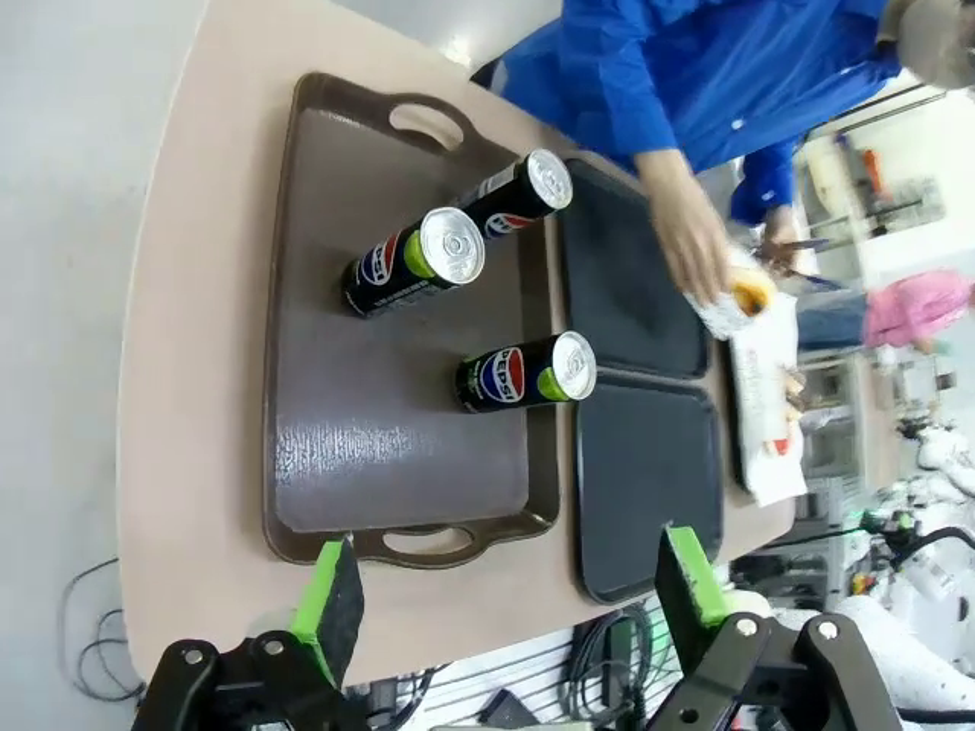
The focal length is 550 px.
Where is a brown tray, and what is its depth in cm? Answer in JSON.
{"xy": [396, 457], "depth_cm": 43.1}
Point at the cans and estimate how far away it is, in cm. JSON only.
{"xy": [529, 373], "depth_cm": 40.9}
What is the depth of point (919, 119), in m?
2.320
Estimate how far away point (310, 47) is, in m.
0.408
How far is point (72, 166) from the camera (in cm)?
77.4
